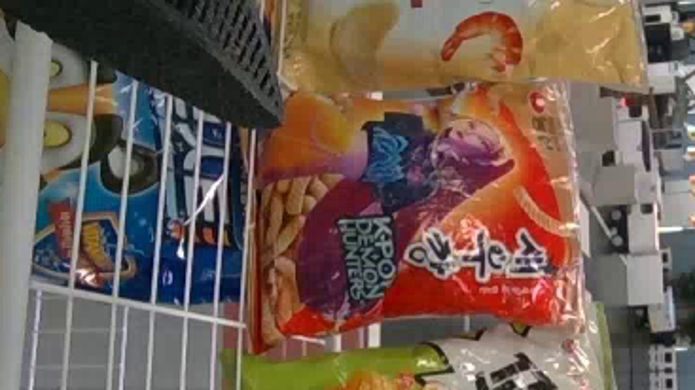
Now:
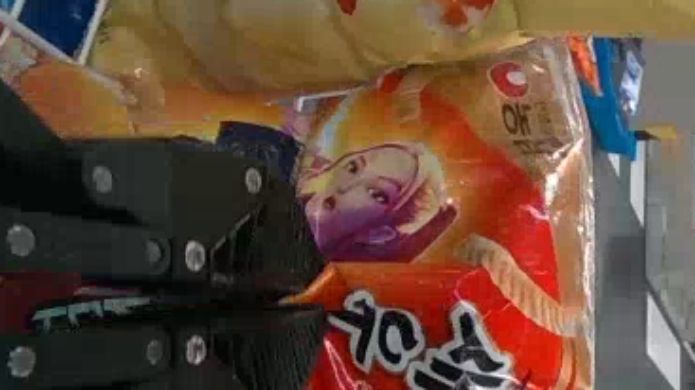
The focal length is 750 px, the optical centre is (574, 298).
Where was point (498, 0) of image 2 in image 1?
[522, 64]
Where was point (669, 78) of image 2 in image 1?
out of view
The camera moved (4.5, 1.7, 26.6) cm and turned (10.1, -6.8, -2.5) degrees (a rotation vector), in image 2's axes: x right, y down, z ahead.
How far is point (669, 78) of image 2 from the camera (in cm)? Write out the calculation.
Match in image 1: out of view, so can't triangulate
Depth ≈ 201.6 cm
